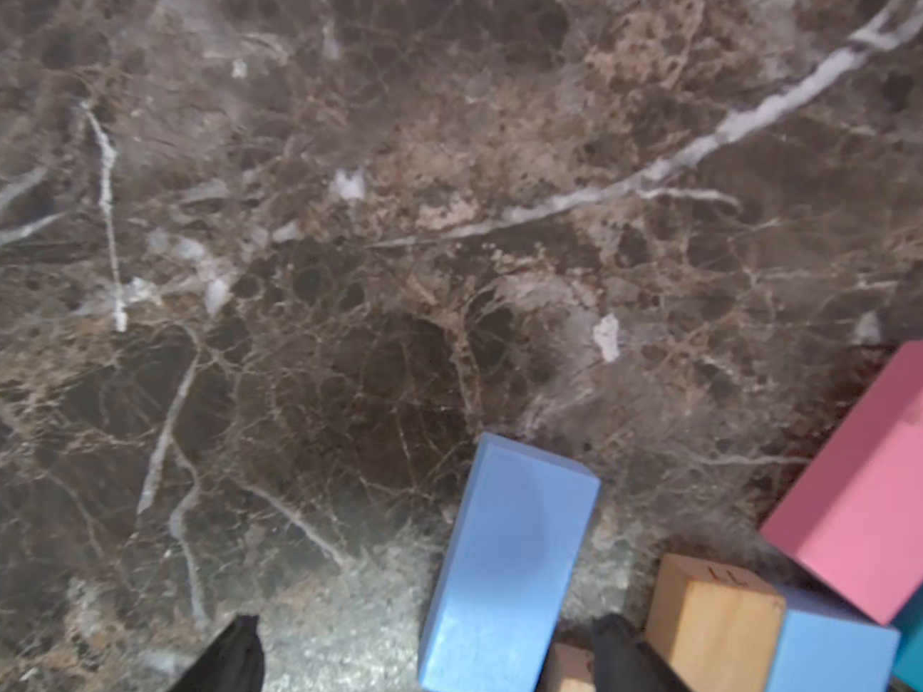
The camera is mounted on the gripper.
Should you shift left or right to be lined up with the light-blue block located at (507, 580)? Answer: right
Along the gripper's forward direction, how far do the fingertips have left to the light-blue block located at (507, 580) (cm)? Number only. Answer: 2.2
